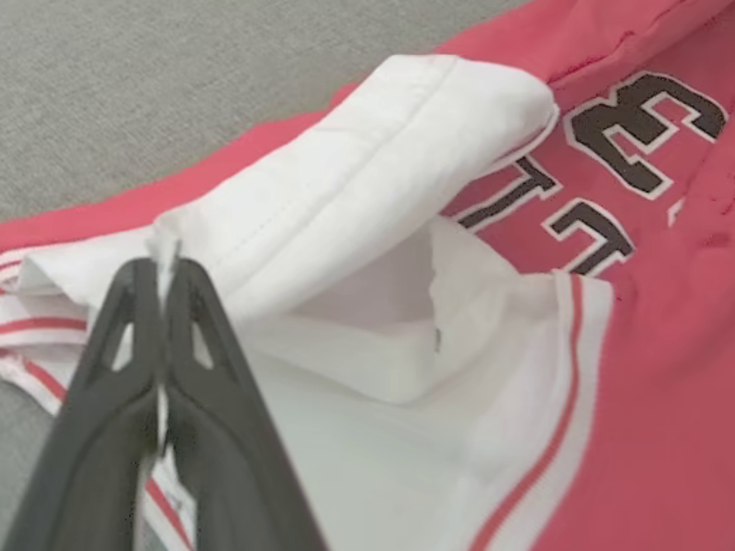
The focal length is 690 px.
- the surface at 512,353 distance to camera (cm): 21
- dist the surface at 560,550 to the surface at 512,353 (cm): 5
- closer one (the surface at 41,49, the surface at 560,550): surface at 560,550
- the surface at 48,305 compared to the surface at 40,142, nearer: surface at 48,305
- nearer the camera, the surface at 517,350 or the surface at 380,208: surface at 380,208
